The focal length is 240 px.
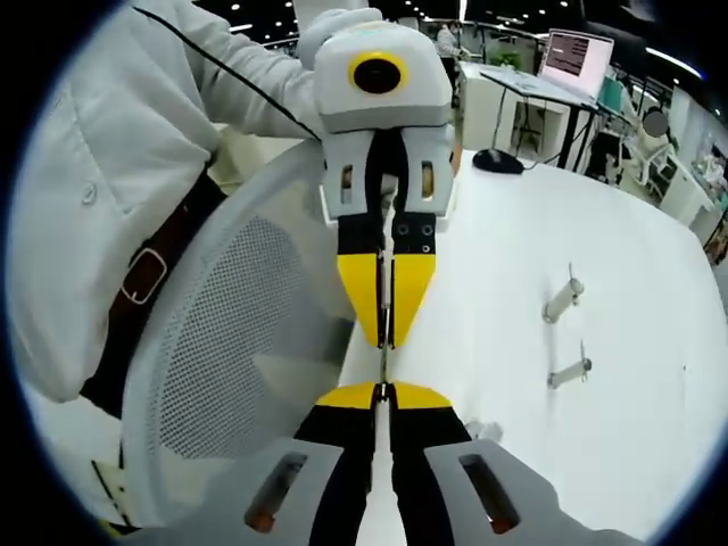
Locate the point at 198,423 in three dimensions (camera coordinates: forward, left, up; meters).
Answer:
(0.124, 0.139, -0.116)

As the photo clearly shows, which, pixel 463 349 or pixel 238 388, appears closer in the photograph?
pixel 238 388

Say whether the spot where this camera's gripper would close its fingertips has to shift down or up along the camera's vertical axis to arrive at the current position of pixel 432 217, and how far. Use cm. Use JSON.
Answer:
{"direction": "up", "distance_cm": 9.1}

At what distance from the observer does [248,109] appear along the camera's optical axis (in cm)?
20.3

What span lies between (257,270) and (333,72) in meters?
0.18

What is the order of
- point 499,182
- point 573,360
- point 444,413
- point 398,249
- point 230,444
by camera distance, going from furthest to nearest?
point 499,182 → point 573,360 → point 230,444 → point 398,249 → point 444,413

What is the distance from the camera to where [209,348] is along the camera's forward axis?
0.523 feet

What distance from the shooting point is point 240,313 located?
0.625ft

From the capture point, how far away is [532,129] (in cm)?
153.9

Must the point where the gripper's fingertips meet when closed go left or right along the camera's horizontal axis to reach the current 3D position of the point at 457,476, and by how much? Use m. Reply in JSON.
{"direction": "right", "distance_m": 0.017}

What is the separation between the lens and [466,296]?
0.853ft

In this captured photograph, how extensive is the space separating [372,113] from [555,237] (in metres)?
0.33

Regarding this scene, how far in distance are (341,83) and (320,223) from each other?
0.19 meters

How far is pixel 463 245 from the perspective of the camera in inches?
11.91

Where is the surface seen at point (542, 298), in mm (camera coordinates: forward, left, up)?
(242, -203, -26)

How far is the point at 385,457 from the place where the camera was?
174mm

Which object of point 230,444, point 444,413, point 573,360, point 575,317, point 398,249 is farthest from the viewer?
point 575,317

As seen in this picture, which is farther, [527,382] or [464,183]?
[464,183]

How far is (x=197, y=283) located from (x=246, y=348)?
0.242 ft

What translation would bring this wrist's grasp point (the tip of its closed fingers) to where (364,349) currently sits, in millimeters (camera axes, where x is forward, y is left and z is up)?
(114, 15, -13)

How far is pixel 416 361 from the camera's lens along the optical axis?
0.23m

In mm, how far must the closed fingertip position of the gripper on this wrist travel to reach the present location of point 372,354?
112

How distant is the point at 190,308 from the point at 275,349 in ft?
0.31

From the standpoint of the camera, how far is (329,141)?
0.430 feet

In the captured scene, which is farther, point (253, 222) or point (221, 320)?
point (253, 222)

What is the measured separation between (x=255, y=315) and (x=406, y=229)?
0.17m

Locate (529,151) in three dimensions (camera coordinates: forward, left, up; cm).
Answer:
(168.4, -144.5, 117.0)
